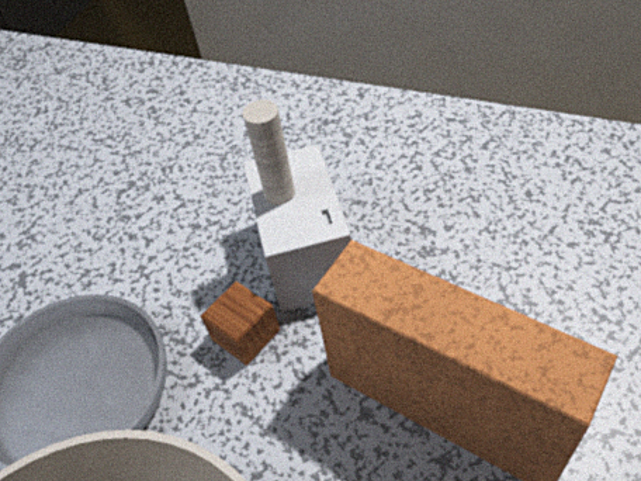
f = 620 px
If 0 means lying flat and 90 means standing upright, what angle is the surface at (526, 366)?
0°.
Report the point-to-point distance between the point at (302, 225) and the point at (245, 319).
60 mm.
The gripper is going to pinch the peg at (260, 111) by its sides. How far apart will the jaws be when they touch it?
18 mm.
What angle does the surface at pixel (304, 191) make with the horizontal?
0°.
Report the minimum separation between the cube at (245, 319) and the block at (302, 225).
10 mm.
